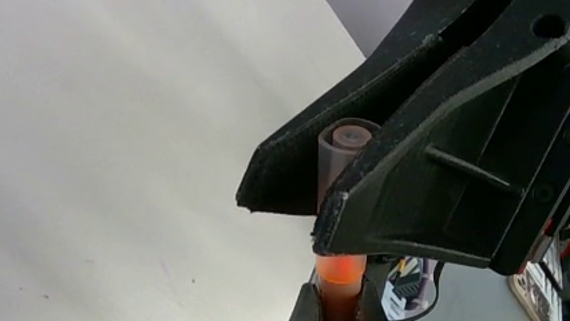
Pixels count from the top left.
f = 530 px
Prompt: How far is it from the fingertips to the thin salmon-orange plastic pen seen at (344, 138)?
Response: Around 0.059 m

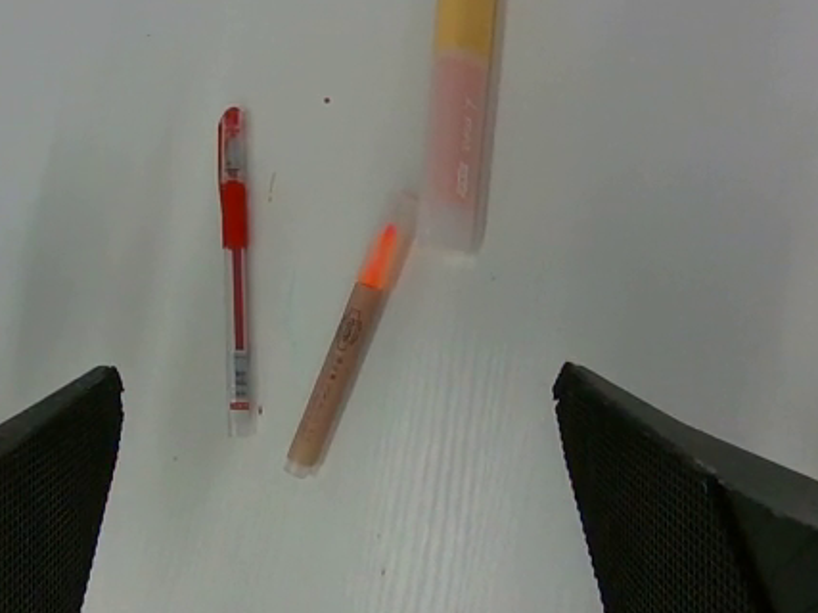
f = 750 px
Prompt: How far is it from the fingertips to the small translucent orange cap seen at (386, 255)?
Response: Around 0.153 m

